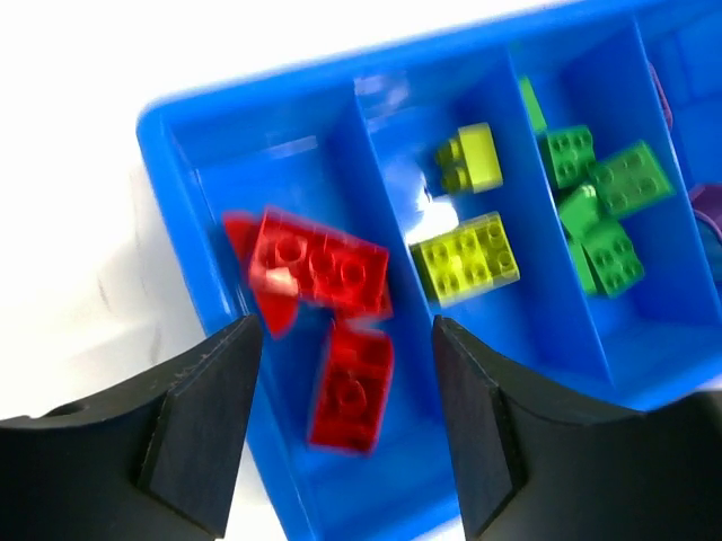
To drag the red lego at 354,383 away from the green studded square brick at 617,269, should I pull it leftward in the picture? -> yes
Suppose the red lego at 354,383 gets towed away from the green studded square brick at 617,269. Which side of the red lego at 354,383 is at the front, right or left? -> left
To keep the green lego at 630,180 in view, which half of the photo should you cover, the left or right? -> left
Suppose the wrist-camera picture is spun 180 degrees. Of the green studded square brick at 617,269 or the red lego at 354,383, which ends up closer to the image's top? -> the red lego
